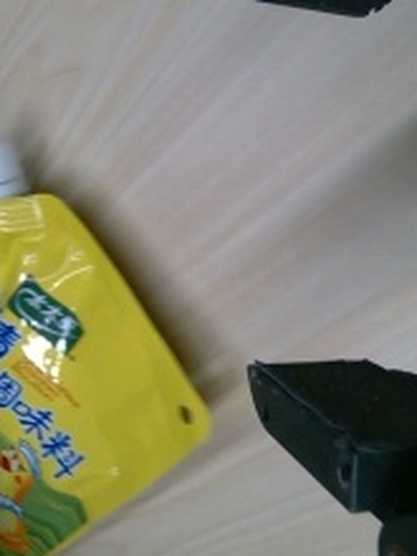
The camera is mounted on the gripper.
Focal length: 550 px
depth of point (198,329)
20.7 cm

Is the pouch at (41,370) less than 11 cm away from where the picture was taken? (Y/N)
N

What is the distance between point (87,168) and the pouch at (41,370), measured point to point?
8.7 cm

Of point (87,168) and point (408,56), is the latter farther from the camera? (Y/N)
N

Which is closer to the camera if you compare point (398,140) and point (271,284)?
point (398,140)

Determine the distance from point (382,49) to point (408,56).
0.7 cm

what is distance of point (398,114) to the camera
14.6 cm

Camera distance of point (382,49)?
14.4 cm

